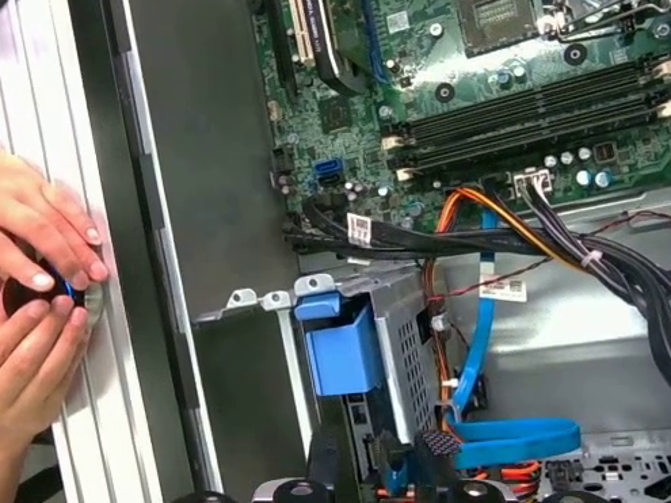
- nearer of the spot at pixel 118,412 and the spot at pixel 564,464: the spot at pixel 564,464
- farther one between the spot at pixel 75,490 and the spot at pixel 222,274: the spot at pixel 75,490
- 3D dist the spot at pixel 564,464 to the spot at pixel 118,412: 35.9cm
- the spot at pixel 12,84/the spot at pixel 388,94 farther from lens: the spot at pixel 12,84
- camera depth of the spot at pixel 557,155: 29.9cm
